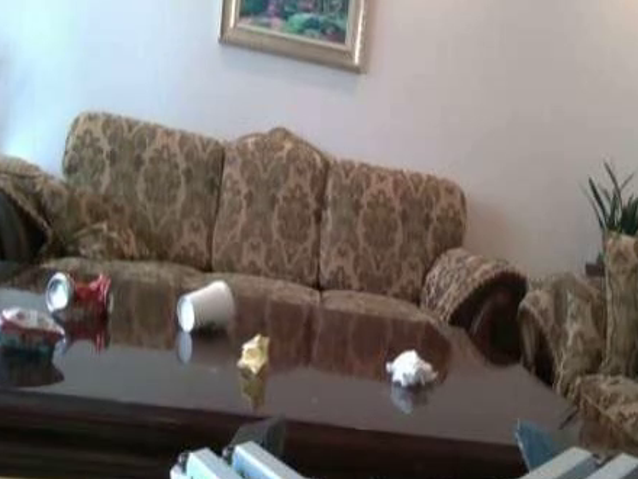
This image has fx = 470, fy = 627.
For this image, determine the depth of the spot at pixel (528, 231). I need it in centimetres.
Maybe 287.9 cm.
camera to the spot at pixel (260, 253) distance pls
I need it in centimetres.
About 251.8 cm.
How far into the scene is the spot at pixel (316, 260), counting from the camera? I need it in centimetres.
Depth: 253.5 cm.
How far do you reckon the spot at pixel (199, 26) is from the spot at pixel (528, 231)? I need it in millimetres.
My estimate is 2201 mm.
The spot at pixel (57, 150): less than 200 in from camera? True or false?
true
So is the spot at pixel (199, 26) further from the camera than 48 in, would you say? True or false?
true
